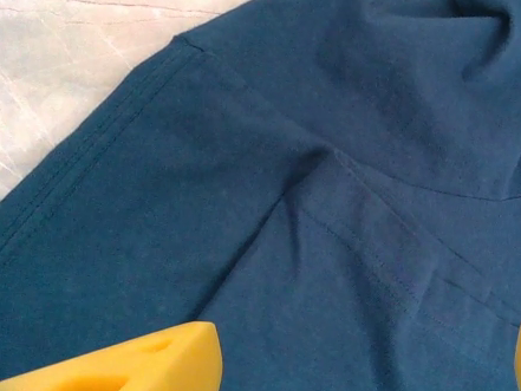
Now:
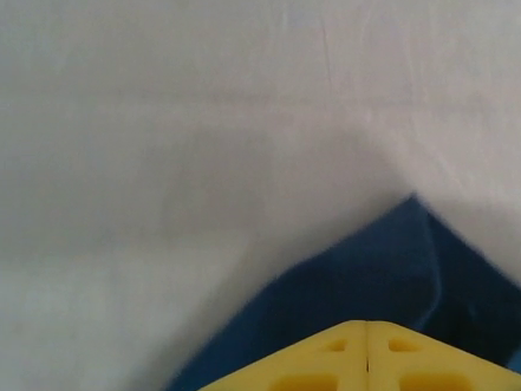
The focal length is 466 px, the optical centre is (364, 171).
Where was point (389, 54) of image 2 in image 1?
out of view
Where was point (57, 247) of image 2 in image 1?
out of view
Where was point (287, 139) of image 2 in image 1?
out of view
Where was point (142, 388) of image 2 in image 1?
out of view
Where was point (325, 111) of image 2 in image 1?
out of view
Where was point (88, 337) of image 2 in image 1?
out of view
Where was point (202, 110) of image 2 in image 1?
out of view
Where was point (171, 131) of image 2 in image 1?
out of view
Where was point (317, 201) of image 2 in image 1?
out of view
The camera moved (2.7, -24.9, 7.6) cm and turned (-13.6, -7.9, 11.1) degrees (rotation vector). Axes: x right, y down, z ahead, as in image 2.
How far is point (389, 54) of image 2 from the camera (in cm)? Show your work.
Same point in image 1: out of view, so can't triangulate
Estimated depth ≈ 13.1 cm
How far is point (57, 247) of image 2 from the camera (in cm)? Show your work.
Same point in image 1: out of view, so can't triangulate
Estimated depth ≈ 10.6 cm
